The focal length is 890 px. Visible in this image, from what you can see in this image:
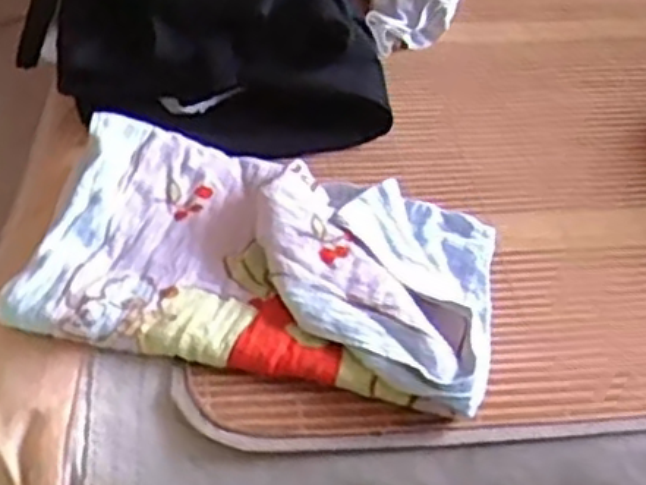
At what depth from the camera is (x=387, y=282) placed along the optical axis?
0.583 metres

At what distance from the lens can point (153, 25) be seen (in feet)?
2.366

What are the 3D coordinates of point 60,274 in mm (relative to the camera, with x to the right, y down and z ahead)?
(-174, 21, 589)

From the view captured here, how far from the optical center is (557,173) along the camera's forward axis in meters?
0.739

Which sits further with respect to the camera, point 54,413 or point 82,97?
point 82,97

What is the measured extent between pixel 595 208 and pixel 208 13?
1.133 feet

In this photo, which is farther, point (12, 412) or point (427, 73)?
point (427, 73)

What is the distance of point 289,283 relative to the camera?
0.581 metres

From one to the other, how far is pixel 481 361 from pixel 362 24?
1.282ft

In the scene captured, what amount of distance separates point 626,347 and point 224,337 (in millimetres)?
270

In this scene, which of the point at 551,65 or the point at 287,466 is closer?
the point at 287,466

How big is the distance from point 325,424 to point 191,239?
0.549 feet

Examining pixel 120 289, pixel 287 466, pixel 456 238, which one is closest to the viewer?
pixel 287 466

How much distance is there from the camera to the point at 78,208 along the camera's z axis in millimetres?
626

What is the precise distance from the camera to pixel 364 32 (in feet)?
2.715

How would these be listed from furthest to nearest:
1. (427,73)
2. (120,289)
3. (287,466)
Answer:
(427,73) > (120,289) > (287,466)

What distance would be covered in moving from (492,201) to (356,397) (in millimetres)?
234

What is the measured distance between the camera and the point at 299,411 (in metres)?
0.544

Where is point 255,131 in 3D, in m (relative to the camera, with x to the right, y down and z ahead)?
(-0.057, -0.093, 0.748)

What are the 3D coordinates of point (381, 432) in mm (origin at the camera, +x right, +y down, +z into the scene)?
(35, 115, 541)

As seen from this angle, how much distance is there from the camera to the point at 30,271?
0.591 m

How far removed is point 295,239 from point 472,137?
0.799 feet

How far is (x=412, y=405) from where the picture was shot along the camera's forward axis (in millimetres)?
549
